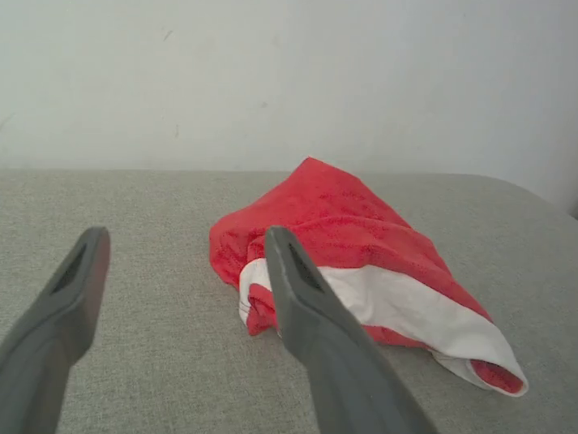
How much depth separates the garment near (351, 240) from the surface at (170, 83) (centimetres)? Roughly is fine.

25 centimetres

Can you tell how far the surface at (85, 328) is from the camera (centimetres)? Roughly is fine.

8 centimetres

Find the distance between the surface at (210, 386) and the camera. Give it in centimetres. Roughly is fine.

23 centimetres

